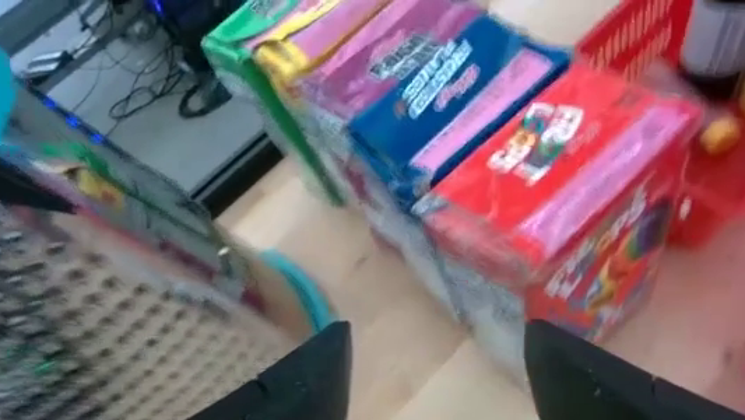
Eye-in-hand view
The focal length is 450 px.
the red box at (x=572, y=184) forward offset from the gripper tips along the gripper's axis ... 2.3 cm
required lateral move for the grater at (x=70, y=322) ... left
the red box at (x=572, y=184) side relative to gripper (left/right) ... right
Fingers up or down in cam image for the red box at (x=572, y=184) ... up
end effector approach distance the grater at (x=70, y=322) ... 3.8 cm
